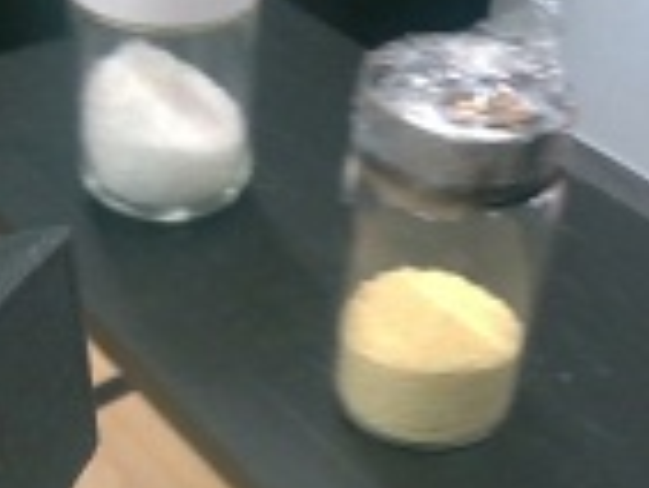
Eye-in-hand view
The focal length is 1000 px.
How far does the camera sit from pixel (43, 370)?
Its depth is about 9.0 cm.
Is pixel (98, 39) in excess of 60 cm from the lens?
no
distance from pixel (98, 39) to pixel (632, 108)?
174.1 cm
